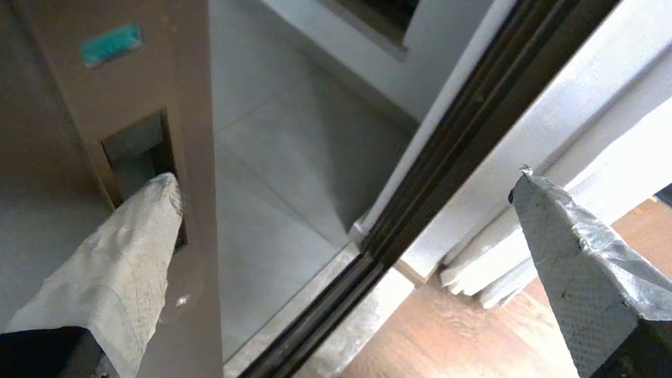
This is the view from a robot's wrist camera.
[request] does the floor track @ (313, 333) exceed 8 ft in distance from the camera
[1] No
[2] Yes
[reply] [1] No
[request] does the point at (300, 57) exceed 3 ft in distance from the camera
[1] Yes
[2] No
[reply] [1] Yes
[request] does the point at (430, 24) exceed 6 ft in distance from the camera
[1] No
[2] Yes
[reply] [1] No
